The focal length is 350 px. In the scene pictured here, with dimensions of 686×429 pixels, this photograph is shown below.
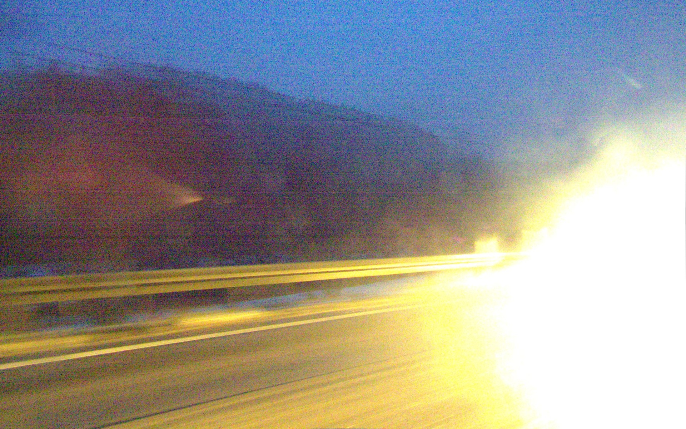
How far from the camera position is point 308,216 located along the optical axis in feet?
128

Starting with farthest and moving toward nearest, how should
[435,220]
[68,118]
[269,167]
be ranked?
[269,167] > [435,220] > [68,118]

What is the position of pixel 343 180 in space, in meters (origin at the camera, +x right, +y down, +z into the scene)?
(-0.25, -4.79, 47.43)

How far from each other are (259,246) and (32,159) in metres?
20.0

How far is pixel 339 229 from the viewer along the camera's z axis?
47.0m

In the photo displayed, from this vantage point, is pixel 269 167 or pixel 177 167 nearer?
pixel 177 167

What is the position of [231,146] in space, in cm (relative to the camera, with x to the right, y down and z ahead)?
(-1263, -748, 3896)

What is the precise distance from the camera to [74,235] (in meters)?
24.1

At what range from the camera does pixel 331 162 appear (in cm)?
3852

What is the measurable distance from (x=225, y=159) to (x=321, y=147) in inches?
402

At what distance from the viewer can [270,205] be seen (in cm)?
4027

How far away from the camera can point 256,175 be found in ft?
127

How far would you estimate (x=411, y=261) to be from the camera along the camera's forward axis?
7052 millimetres

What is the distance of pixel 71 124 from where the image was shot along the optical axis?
71.6 ft

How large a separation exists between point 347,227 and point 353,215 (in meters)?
1.97

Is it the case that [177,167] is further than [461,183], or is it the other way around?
[461,183]

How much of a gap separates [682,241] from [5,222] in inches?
2478

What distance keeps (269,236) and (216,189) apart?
448 inches

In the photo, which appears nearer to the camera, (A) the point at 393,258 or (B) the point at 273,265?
(B) the point at 273,265

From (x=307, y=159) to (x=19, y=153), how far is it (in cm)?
2284

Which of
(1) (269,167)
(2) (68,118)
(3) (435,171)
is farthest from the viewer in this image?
(1) (269,167)

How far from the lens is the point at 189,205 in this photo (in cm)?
2103

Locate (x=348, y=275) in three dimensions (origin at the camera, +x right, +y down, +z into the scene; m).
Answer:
(0.06, 1.00, 6.26)
